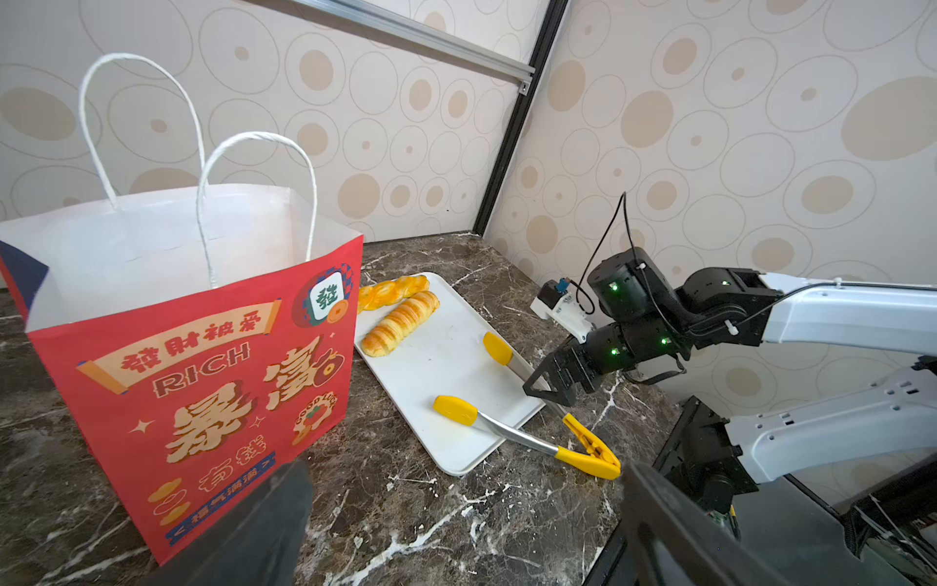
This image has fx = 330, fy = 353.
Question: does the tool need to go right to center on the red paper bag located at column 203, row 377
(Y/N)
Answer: N

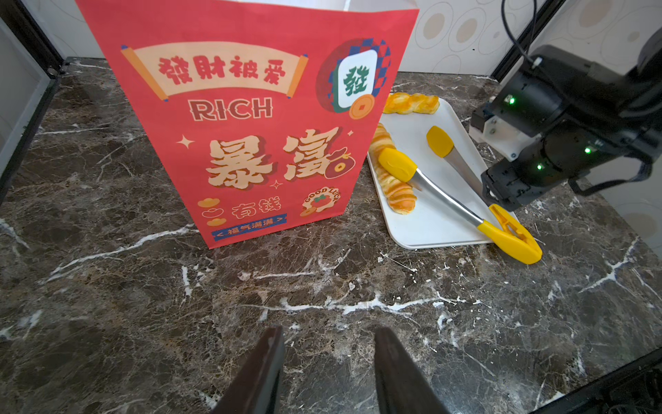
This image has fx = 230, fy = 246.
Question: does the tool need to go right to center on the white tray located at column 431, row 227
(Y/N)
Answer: Y

